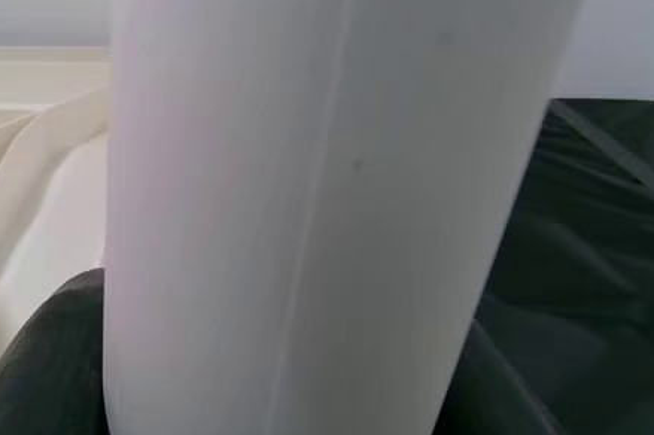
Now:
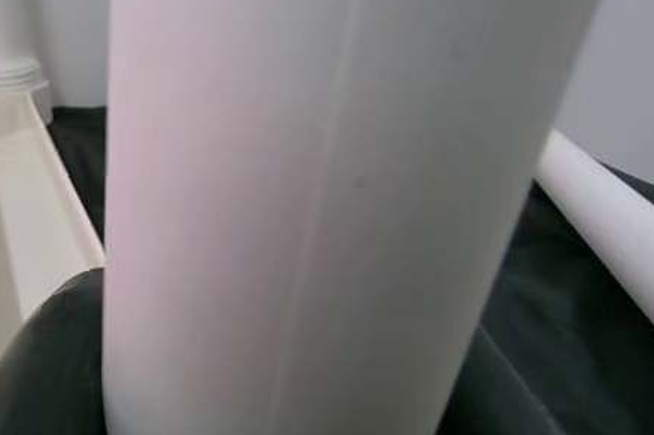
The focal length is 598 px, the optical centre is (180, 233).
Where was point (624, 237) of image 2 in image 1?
out of view
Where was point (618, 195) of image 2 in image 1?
out of view
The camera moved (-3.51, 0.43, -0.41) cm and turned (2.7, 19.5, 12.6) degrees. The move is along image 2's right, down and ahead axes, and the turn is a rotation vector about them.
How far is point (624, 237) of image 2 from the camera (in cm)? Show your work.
In image 1: out of view, so can't triangulate
Depth by eye ≈ 28.7 cm
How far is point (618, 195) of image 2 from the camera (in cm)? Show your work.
In image 1: out of view, so can't triangulate
Depth by eye ≈ 30.7 cm
